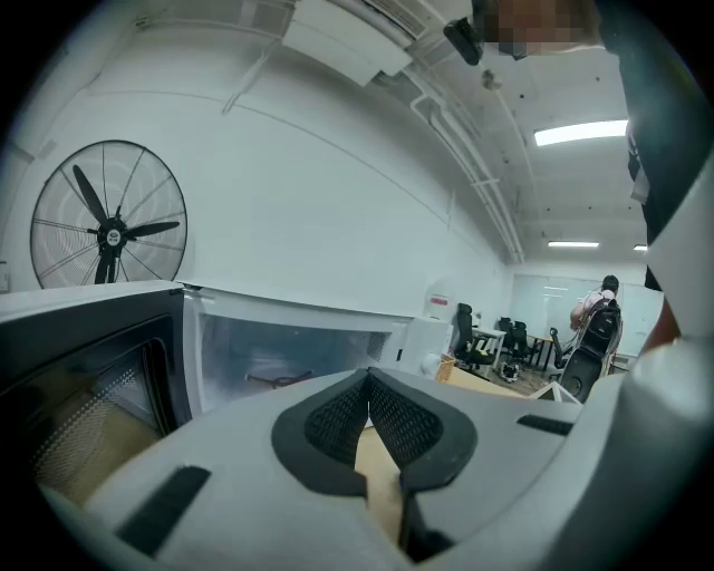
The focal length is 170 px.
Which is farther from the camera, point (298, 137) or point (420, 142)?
point (420, 142)

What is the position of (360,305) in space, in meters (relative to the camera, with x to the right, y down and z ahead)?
(-0.011, 0.163, 1.403)

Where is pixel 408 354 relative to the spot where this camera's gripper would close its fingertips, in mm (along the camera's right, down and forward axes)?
(79, 75, 188)

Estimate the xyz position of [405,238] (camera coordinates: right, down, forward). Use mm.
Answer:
(434, -478, 1630)

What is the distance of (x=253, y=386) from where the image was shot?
0.290 meters

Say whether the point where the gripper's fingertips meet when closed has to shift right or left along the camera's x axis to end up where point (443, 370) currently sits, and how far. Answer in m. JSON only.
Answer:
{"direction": "right", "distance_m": 0.286}

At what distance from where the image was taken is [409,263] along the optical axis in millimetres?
1691

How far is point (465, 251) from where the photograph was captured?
2390 millimetres

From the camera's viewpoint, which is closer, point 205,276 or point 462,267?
point 205,276

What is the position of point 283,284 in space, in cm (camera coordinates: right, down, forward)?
(-52.0, -0.5, 106.3)

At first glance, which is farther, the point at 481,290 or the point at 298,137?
the point at 481,290

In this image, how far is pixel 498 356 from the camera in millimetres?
2619

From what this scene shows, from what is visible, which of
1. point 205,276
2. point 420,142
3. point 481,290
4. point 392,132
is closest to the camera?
point 205,276

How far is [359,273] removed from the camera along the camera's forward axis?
4.499 ft

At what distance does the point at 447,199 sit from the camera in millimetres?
2043

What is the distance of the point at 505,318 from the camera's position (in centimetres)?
341.4

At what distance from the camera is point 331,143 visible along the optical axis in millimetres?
1122

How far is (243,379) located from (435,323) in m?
0.417

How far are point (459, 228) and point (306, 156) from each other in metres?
2.201

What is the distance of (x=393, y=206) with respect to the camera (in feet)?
4.981

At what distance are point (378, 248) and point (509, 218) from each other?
2.575 metres

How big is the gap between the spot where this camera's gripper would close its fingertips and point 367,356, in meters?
0.241

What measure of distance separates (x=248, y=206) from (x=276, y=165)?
352 mm

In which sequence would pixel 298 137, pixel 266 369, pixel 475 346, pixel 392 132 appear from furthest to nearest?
pixel 475 346 > pixel 392 132 > pixel 298 137 > pixel 266 369

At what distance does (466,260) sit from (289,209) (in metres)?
2.569

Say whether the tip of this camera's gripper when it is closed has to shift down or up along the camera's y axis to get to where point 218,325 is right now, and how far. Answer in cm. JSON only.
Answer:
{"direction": "down", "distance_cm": 3.6}

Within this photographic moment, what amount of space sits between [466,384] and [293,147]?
1726 mm
